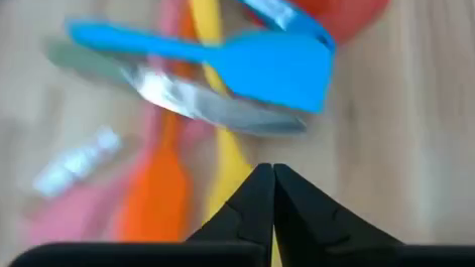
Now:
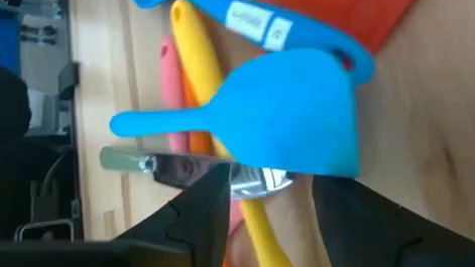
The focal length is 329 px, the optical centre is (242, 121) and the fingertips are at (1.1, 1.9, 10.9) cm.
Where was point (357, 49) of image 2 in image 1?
[333, 42]
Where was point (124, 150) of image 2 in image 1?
[92, 53]
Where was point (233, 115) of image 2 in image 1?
[241, 61]
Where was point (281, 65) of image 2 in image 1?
[288, 42]
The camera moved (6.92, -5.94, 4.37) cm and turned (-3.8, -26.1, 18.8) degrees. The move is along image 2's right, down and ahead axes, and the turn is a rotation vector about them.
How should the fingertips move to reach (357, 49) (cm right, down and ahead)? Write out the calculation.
Match in image 1: (333, 42)
Lens distortion: small
Corrected for the turn = (333, 42) rotated by (3.8, 26.1, -18.8) degrees = (486, -67)
Disparity in x = 486 - 357 = 129 px
Pixels from centre = 486 - 242 = 244 px
Depth = (focal length · move right - pixels from centre · move ahead) / disparity = (329 · 6.92 - 244 · 4.37) / 129 = (2276.68 - 1066.28) / 129 = 1210.4 / 129 = 9.4 cm
Right of the camera = (x - centre x) · depth / focal length = (357 - 242) · 9.4 / 329 = 3.3 cm
Down from the camera = (y - centre y) · depth / focal length = (49 - 121) · 9.4 / 329 = -2.1 cm
Offset = (right, down, depth) - fingertips = (3.3, -2.1, 9.4) - (1.1, 1.9, 10.9) = (2.2, -4.0, -1.5) cm
Between the fingers? no
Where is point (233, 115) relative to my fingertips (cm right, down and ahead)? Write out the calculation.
Match in image 1: (241, 61)
Lens distortion: small
Corrected for the turn = (241, 61) rotated by (3.8, 26.1, -18.8) degrees = (373, 9)
Disparity in x = 373 - 233 = 140 px
Pixels from centre = 373 - 242 = 131 px
Depth = (focal length · move right - pixels from centre · move ahead) / disparity = (329 · 6.92 - 131 · 4.37) / 140 = (2276.68 - 572.47) / 140 = 1704.21 / 140 = 12.2 cm
Right of the camera = (x - centre x) · depth / focal length = (233 - 242) · 12.2 / 329 = -0.3 cm
Down from the camera = (y - centre y) · depth / focal length = (115 - 121) · 12.2 / 329 = -0.2 cm
Offset = (right, down, depth) - fingertips = (-0.3, -0.2, 12.2) - (1.1, 1.9, 10.9) = (-1.4, -2.1, 1.3) cm
Between the fingers? no
